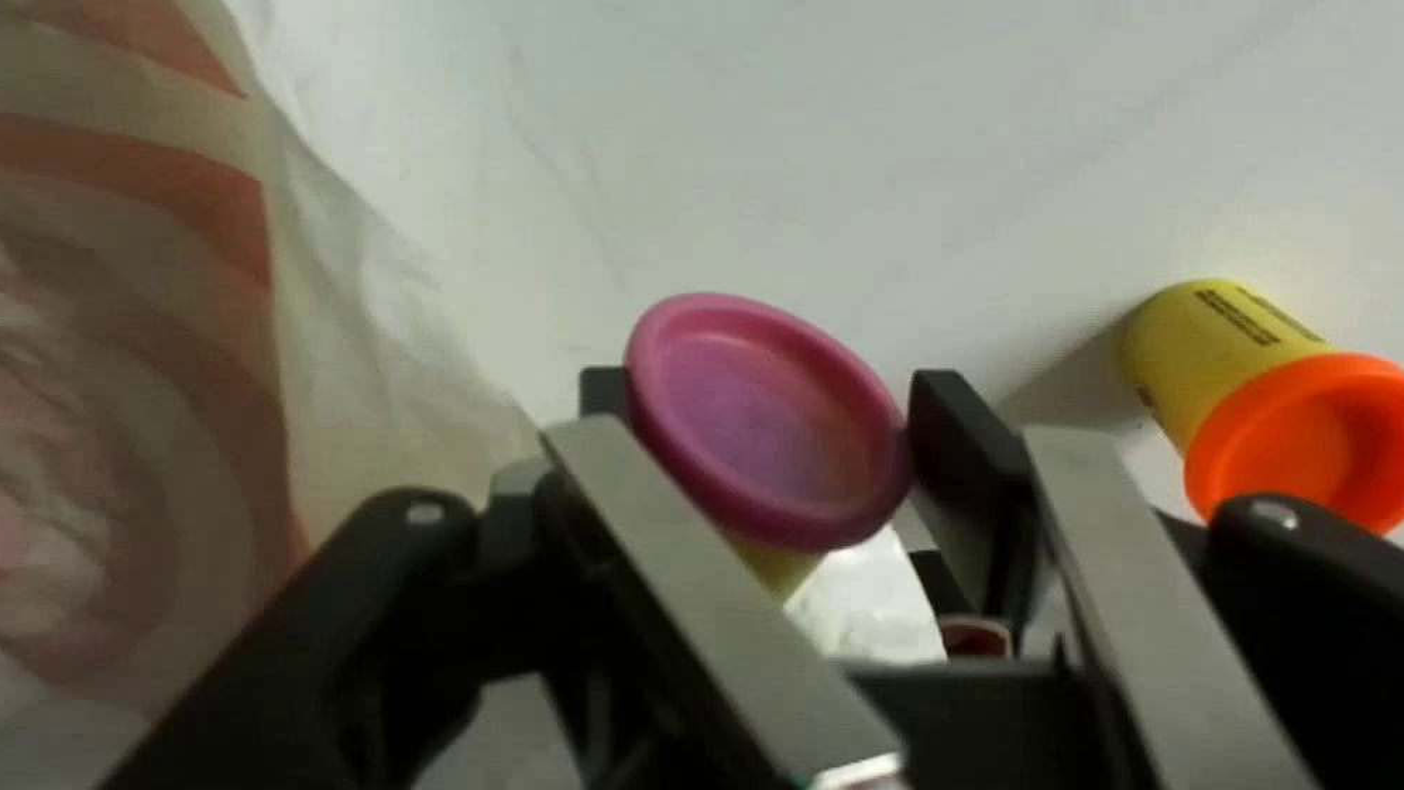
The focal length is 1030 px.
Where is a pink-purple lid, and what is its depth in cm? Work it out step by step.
Location: (765, 414)
Endpoints: (654, 307), (876, 530)
Span in pixels = √((876 - 654)² + (530 - 307)²) = 315 px
Actual span ≈ 4.9 cm
Distance = focal length · actual span / span in pixels = 1030 · 4.9 / 315 = 16.0 cm
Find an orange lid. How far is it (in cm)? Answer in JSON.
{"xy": [1329, 432], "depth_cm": 23.1}
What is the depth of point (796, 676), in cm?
8.4
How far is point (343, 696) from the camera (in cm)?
8.7
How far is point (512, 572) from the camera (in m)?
0.115
